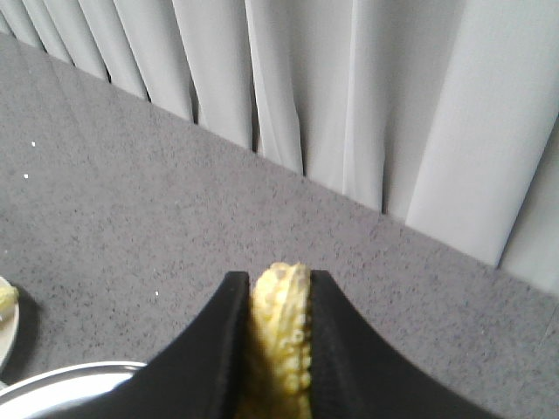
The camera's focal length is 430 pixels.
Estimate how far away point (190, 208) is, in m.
0.519
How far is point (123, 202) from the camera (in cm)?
53.7
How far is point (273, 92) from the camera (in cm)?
48.2
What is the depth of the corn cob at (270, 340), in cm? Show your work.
Real span ≈ 1.2 cm
Edges: (246, 340), (309, 340)
Span in pixels = 309 - 246 = 63 px
Depth = focal length · real span / span in pixels = 430 · 1.2 / 63 = 8.2 cm
